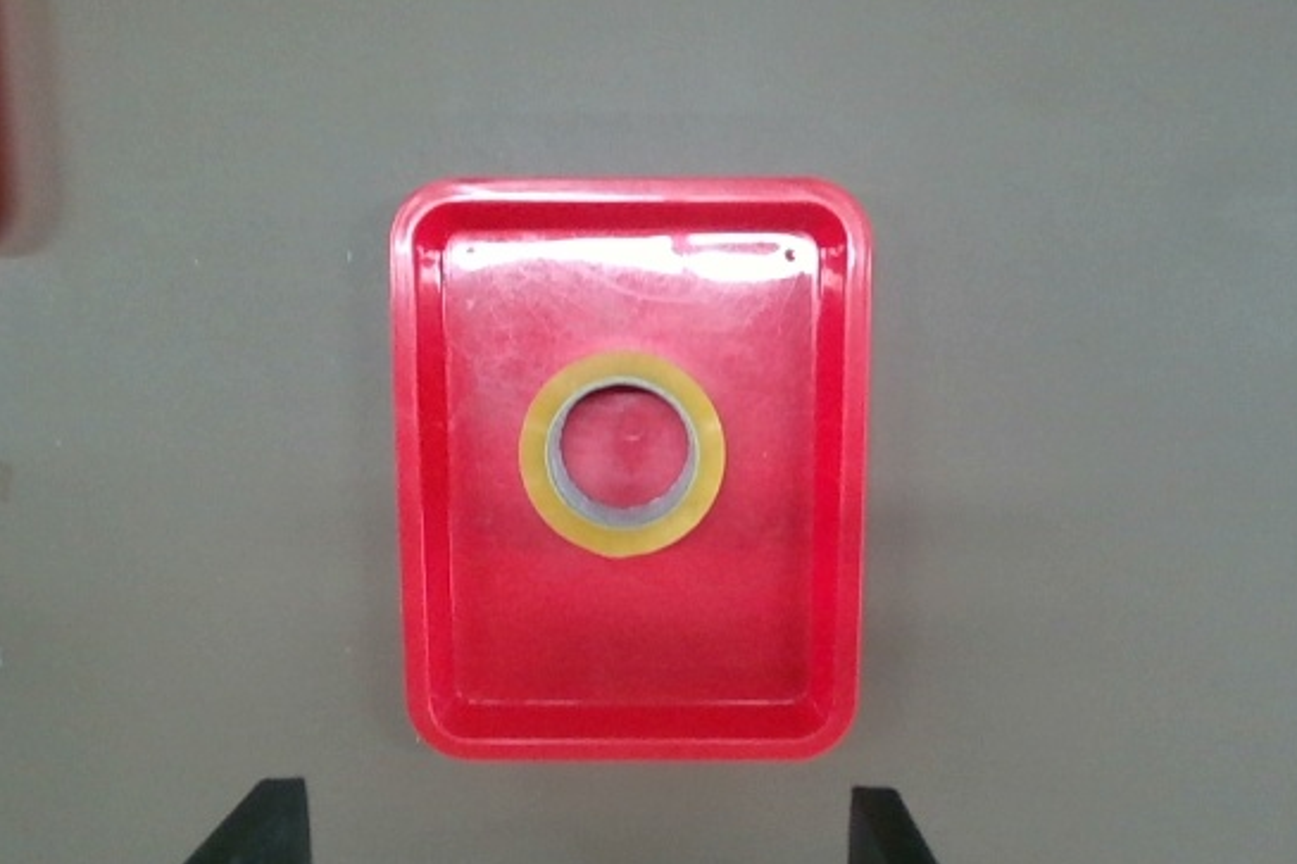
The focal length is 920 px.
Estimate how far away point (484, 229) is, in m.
0.528
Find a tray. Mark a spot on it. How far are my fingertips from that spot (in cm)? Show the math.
Where the fingertips would meet: pixel (587, 808), depth ≈ 16.4 cm
Tray: pixel (629, 203), depth ≈ 50.3 cm
Forward = object depth − fingertip depth = 50.3 − 16.4 = 33.9 cm
Right of the fingertips ≈ 0.0 cm
Down from the fingertips ≈ -20.7 cm
Total distance = √(forward² + right² + down²) = √(33.9² + 0.0² + (-20.7)²) = 39.7 cm
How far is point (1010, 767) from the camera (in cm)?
57.5
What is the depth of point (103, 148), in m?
0.526
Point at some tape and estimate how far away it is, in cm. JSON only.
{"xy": [619, 453], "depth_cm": 54.8}
